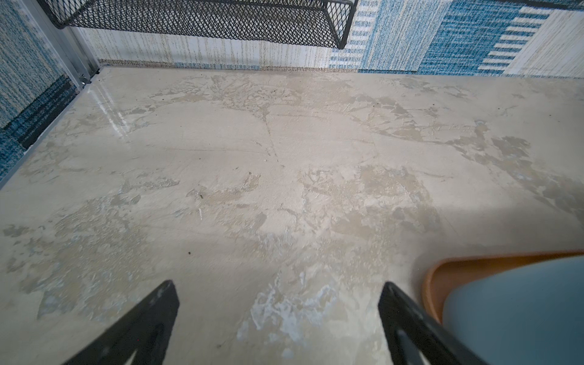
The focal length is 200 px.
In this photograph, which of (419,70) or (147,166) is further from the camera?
(419,70)

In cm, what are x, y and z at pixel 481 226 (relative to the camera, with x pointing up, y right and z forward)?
(-4.7, 20.3, 20.5)

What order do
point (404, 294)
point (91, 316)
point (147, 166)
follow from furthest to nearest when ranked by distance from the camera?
point (147, 166), point (91, 316), point (404, 294)

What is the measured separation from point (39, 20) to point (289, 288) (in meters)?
0.467

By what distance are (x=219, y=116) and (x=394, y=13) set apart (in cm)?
35.2

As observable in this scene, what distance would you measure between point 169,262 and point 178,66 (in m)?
0.317

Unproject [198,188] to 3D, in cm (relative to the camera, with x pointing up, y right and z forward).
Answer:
(-1.2, -8.3, 20.7)

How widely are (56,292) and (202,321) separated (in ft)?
0.351

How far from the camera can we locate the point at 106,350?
0.172 ft

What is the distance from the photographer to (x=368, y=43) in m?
0.387

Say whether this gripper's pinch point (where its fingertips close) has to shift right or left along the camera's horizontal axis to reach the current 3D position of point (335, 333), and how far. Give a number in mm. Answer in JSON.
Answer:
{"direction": "right", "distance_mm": 40}

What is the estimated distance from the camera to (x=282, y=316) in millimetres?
148

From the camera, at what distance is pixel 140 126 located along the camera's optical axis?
25.6 centimetres

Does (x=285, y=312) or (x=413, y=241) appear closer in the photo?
(x=285, y=312)

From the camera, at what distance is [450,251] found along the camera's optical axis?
0.187 metres

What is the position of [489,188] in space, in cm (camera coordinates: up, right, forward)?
(-1.3, 24.3, 23.7)

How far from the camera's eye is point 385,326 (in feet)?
0.276

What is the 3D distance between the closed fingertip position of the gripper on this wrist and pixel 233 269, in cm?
8.2

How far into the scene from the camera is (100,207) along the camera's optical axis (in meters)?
0.187

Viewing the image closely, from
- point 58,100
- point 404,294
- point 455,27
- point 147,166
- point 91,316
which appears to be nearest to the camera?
point 404,294

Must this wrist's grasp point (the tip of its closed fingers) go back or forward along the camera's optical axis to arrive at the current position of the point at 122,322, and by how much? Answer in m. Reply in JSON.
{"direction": "back", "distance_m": 0.033}

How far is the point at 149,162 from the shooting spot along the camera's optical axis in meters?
0.222

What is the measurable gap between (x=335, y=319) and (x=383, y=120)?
25.7 centimetres

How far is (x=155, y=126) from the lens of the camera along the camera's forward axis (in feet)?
0.845

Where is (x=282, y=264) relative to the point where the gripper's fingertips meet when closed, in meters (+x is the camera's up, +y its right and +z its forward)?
(-0.018, 0.003, 0.075)

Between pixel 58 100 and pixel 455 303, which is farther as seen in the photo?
pixel 58 100

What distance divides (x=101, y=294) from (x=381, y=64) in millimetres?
522
